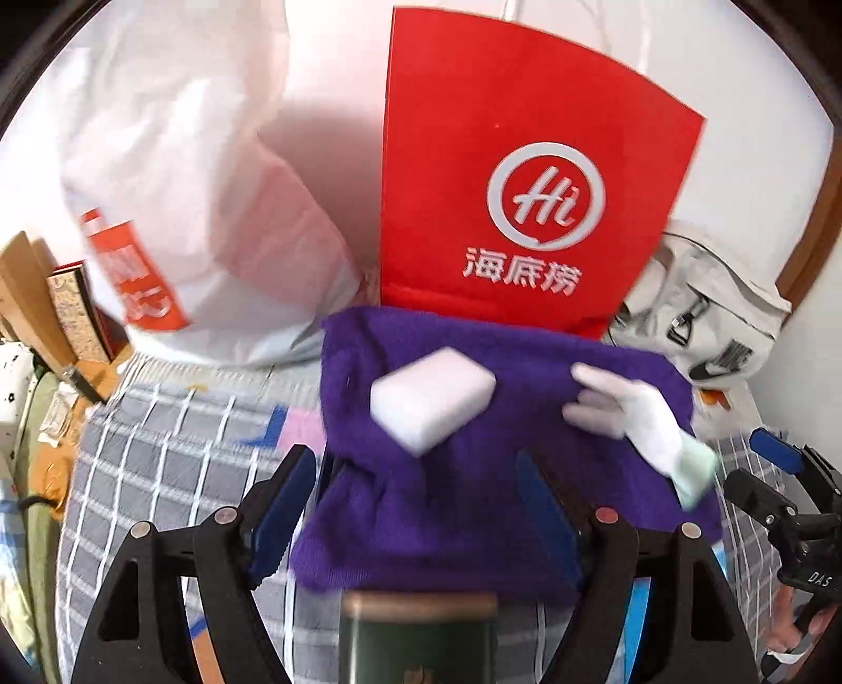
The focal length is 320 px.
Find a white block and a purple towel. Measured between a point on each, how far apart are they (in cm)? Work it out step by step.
White block: at (425, 400), depth ≈ 21.1 cm
Purple towel: at (440, 521), depth ≈ 19.7 cm
Offset in the image plane ≈ 8.1 cm
Depth offset = 21.1 − 19.7 = 1.4 cm
Straight-line distance = √(offset in the image plane² + depth offset²) = √(8.1² + 1.4²) = 8.2 cm
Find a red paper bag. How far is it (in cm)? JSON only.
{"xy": [536, 162], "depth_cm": 16.8}
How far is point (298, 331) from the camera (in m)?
0.237
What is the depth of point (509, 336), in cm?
27.4
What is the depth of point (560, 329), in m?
0.283
